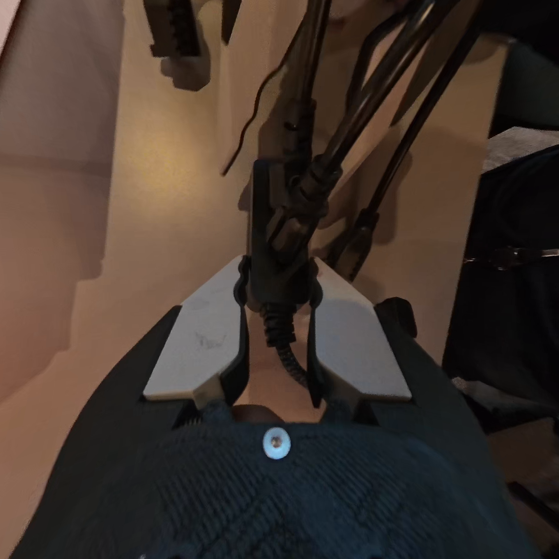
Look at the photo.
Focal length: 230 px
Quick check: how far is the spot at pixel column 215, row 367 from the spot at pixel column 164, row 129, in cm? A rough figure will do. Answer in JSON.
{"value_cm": 20}
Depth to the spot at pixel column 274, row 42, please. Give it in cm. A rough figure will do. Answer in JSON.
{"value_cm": 10}
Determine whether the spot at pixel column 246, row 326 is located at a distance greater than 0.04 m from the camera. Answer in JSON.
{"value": true}
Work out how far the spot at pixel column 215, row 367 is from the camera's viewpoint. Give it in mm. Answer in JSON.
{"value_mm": 69}
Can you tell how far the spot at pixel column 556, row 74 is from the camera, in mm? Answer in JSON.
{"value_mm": 309}
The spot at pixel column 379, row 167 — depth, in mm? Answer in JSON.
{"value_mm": 221}
